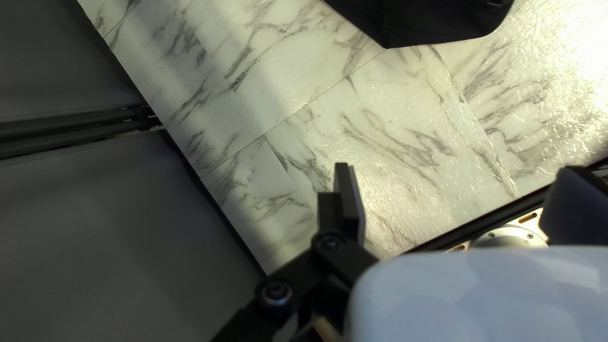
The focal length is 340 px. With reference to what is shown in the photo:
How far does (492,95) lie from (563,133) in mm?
116

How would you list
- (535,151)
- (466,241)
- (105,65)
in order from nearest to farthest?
(535,151), (466,241), (105,65)

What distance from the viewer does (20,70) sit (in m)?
0.48

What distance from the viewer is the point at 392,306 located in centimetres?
6.7

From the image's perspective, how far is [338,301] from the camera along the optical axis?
0.351ft

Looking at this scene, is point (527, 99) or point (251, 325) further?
point (527, 99)

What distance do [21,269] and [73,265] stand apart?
0.05 metres

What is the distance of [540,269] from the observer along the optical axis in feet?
0.24

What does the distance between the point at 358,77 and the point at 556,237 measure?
0.45 m

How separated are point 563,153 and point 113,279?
65.4 cm

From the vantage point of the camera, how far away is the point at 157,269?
501 mm

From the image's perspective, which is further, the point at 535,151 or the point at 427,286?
the point at 535,151

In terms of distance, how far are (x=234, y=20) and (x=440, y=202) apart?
0.45 meters

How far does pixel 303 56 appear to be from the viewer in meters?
0.56

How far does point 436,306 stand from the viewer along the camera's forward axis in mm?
66

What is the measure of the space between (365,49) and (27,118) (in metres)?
0.48

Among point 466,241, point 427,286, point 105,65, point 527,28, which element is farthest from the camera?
point 105,65

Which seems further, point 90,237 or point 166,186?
point 166,186

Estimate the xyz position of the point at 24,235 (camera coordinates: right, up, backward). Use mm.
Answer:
(-314, -63, -382)

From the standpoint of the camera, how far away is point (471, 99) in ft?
1.70

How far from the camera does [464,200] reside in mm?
557

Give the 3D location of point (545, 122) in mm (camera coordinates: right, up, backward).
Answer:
(352, 83, -502)

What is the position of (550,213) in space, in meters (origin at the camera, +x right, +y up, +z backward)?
(0.102, -0.014, -0.143)
